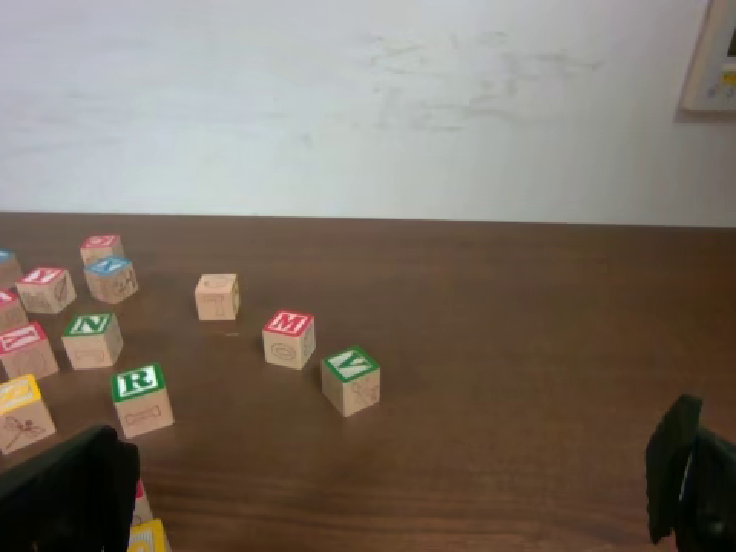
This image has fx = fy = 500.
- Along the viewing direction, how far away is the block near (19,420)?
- 30.4 cm
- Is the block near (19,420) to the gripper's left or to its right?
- left
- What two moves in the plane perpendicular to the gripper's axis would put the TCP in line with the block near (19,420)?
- 21.5 cm left, 13.7 cm down
